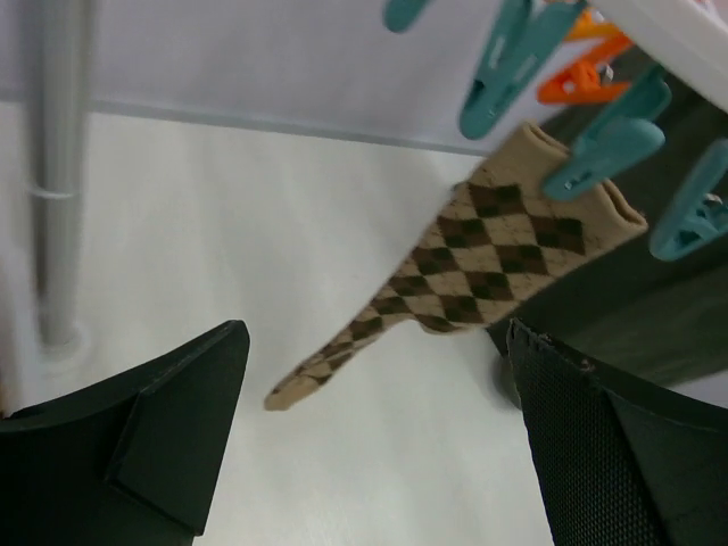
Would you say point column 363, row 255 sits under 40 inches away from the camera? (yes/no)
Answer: yes
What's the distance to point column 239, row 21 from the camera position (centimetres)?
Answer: 51.3 centimetres
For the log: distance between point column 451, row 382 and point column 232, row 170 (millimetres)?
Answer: 400 millimetres
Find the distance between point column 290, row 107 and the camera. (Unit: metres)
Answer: 0.664 metres
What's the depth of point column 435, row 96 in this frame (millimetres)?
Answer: 747 millimetres
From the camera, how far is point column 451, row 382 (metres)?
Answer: 0.589 metres
